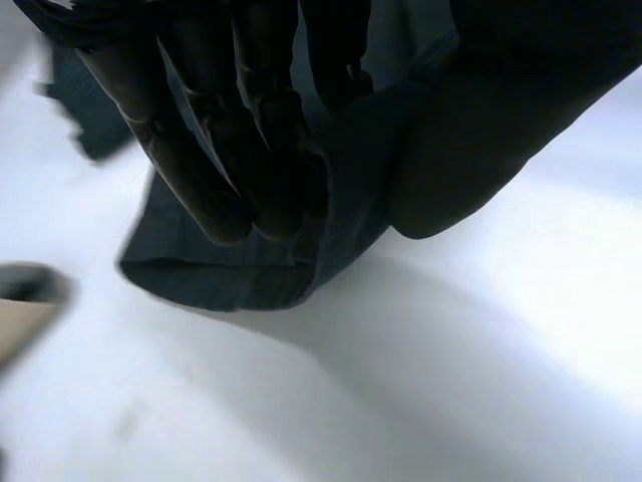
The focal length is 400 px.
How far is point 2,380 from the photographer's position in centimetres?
29.3

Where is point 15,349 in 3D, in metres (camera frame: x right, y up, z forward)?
(-0.225, -0.077, 0.286)

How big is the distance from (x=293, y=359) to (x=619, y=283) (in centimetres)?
16.9

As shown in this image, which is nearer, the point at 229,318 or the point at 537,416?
the point at 537,416

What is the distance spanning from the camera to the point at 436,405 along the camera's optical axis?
193 millimetres

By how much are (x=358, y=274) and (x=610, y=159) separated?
5.75 inches

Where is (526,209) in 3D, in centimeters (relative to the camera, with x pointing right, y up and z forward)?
(11.0, 1.9, 21.2)

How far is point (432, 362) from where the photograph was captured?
201 mm

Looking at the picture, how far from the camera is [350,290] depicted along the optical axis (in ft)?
0.745

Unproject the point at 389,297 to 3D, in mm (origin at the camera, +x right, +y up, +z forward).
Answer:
(38, -30, 219)

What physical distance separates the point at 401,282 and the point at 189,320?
0.143 meters

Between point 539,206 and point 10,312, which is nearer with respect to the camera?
point 539,206

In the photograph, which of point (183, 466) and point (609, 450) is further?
point (183, 466)

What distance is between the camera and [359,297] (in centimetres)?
22.4

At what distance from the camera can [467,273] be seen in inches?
8.27

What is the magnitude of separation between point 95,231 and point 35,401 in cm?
14.1

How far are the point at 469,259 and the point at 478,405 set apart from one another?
0.073 meters

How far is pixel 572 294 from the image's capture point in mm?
192

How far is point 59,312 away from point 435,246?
11.10 inches

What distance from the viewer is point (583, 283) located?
0.628 ft

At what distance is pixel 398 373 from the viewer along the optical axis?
204 millimetres
